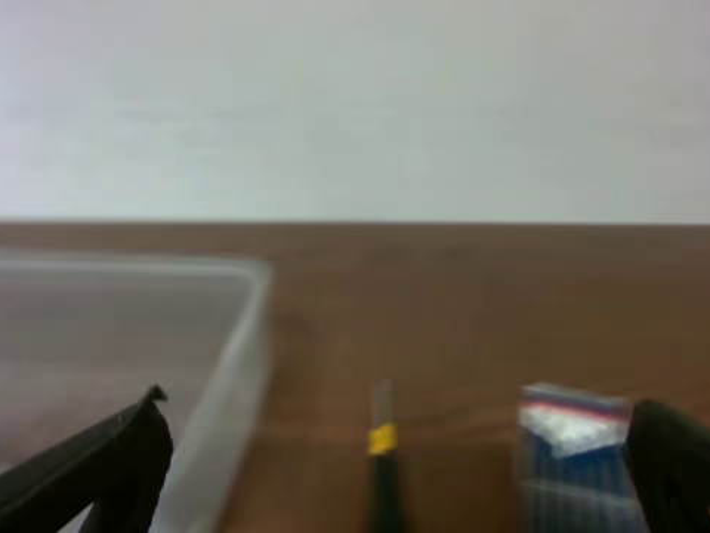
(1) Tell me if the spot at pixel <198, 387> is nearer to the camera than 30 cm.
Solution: No.
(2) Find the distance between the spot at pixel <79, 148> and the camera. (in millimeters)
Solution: The depth is 580 mm.
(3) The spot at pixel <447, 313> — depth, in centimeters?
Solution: It's roughly 47.1 cm from the lens.
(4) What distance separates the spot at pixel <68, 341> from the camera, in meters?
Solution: Its depth is about 0.398 m.
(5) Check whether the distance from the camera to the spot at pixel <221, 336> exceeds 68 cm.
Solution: No.
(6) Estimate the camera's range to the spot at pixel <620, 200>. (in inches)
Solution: 22.6 in from the camera.
